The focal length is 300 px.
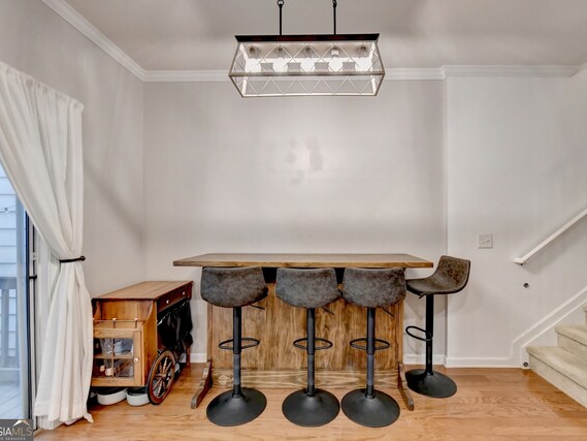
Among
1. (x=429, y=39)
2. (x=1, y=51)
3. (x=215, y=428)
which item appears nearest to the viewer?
(x=1, y=51)

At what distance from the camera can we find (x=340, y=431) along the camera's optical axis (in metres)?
1.91

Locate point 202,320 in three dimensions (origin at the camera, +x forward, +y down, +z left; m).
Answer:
(2.93, 0.97, 0.88)

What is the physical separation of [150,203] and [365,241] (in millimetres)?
2106

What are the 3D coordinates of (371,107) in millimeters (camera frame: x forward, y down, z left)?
(2850, -1067, -746)

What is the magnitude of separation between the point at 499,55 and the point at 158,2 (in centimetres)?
268

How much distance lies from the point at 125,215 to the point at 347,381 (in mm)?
2338

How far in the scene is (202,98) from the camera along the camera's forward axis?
2.92 m

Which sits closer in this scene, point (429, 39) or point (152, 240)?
point (429, 39)

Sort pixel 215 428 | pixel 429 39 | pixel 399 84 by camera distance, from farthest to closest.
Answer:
pixel 399 84 → pixel 429 39 → pixel 215 428

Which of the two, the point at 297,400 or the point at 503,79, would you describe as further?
the point at 503,79

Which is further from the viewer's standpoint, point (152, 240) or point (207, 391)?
point (152, 240)

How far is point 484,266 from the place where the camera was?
8.97 feet

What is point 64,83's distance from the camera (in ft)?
6.69

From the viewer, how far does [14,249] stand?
5.94 feet

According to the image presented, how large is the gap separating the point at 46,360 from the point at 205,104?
233 centimetres

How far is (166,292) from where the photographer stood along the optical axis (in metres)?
2.41

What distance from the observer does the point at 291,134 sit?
9.47ft

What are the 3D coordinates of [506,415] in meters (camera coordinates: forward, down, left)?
(2.04, 1.33, -1.45)

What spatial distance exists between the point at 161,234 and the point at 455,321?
288 centimetres

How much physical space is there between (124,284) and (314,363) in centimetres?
174

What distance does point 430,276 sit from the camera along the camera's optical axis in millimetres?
2592

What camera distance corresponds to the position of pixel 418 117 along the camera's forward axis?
9.28ft
